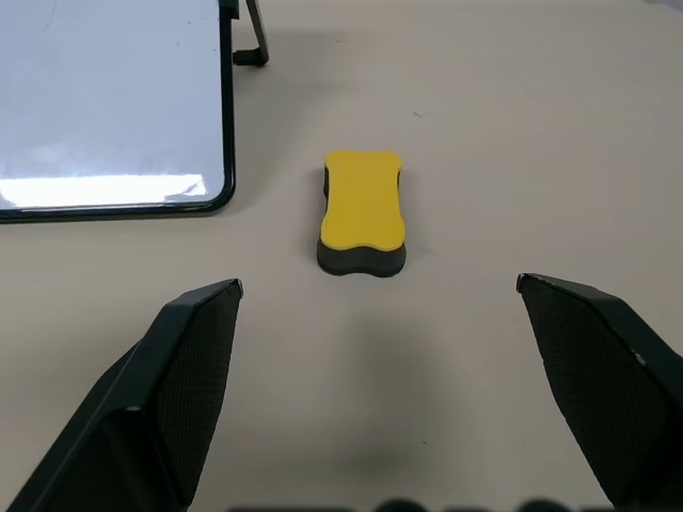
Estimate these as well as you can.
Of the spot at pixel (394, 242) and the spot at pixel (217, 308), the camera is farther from the spot at pixel (394, 242).
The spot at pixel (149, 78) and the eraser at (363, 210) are 11.5 cm apart.
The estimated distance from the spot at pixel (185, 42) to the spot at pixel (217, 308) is 16.1 cm.
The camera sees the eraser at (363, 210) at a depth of 18.2 cm.
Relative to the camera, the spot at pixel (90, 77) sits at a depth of 18.7 cm.
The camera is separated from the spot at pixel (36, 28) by 18.6 cm.
